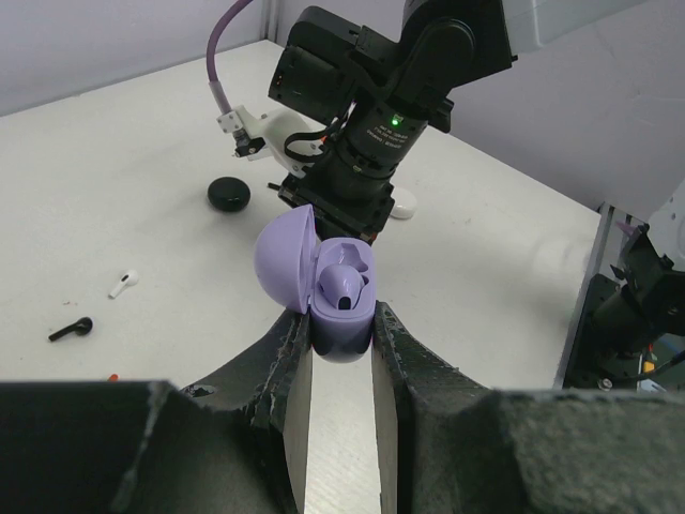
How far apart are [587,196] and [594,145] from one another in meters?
0.091

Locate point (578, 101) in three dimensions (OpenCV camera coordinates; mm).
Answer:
(367, -250, 648)

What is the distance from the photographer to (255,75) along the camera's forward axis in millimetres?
725

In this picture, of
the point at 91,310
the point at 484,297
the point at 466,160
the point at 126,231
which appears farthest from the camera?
the point at 466,160

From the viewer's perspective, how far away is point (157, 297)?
39.4 cm

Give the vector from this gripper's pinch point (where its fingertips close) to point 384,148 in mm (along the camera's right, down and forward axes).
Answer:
(32, -105, 175)

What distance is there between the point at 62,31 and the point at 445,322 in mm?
611

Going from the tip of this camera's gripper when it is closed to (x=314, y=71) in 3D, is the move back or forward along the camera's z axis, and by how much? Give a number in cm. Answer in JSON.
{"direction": "forward", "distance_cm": 14.6}

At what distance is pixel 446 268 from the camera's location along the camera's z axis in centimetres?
50.9

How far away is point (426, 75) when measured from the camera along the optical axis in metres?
0.277

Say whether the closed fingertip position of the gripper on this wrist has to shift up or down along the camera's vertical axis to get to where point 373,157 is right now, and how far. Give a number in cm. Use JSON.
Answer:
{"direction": "up", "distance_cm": 10.0}

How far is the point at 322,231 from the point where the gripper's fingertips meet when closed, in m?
0.270

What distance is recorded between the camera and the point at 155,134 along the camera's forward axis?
556mm

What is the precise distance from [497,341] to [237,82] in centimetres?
56.7

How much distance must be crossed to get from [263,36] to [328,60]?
2.220ft

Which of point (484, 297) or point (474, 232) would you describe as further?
point (474, 232)

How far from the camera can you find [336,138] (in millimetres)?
342

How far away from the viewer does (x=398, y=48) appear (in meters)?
0.284

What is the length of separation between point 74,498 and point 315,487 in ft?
1.067

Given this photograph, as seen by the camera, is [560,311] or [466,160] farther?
[466,160]

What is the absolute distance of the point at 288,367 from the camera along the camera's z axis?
8.7cm

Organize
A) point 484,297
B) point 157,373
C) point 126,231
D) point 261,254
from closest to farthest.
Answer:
1. point 261,254
2. point 157,373
3. point 126,231
4. point 484,297

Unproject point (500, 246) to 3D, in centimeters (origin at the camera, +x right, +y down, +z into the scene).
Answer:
(21.0, -1.9, 55.9)

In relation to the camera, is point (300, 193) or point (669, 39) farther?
point (669, 39)

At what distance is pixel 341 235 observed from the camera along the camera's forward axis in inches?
15.65

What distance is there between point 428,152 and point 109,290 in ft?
1.650

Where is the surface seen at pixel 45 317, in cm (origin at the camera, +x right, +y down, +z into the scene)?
(-25.5, 4.8, 35.6)
